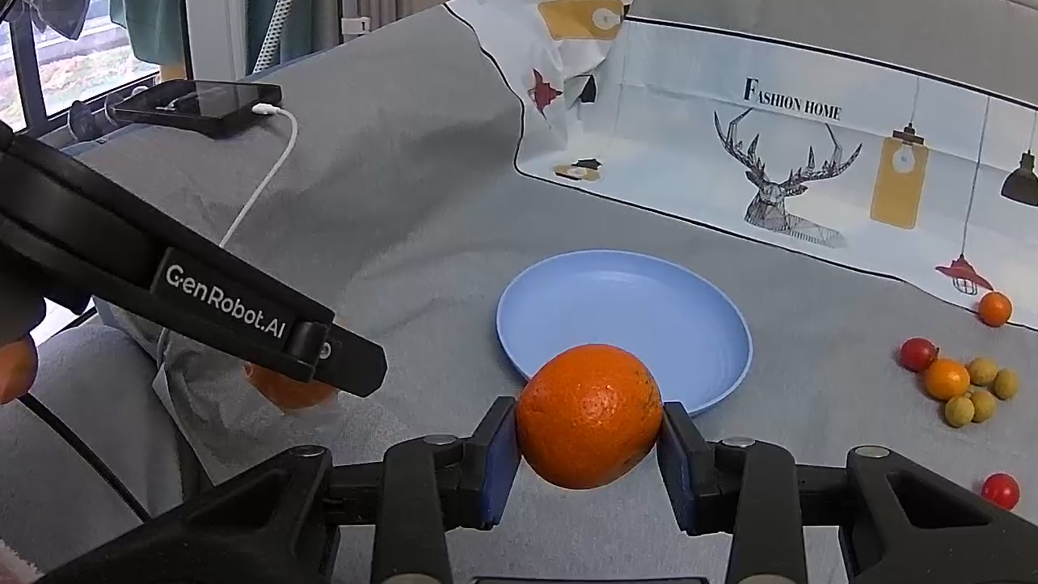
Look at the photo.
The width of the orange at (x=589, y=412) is 3.3 cm.
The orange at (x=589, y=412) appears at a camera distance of 12.5 cm.
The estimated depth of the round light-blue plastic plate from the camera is 51.2 cm.
